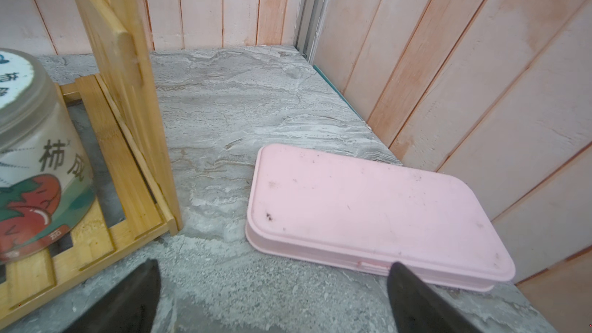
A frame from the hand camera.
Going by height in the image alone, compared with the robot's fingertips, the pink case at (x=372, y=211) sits higher.
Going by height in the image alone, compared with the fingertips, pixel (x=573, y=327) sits lower.
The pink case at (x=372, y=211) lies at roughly 20.0cm from the camera.
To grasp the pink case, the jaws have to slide right.
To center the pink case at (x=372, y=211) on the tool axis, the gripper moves 8.1cm to the right and 5.4cm down.
